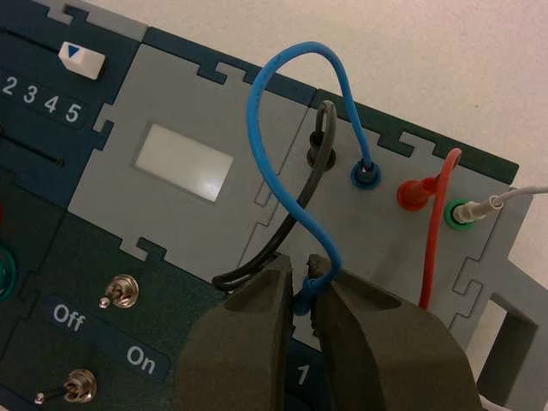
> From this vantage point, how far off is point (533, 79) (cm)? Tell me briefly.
Around 24.5 cm.
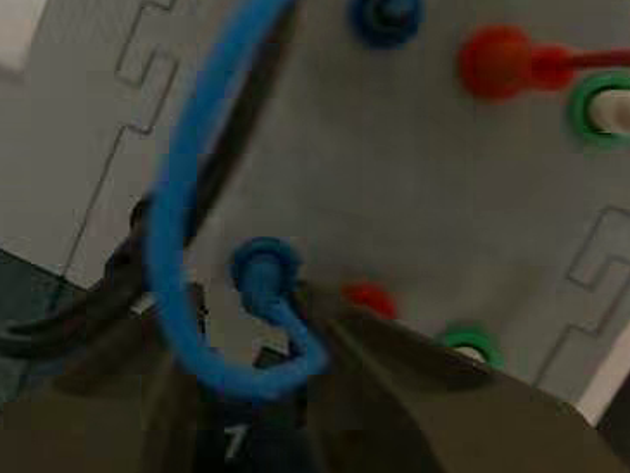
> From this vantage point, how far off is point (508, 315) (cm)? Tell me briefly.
Around 16.0 cm.
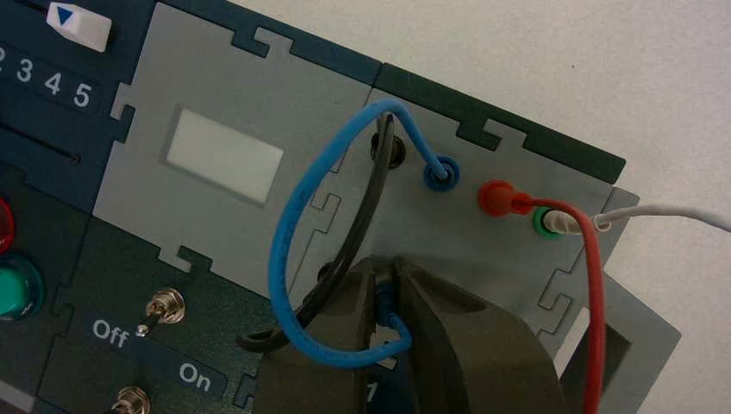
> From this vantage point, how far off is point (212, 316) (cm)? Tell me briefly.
Around 16.5 cm.
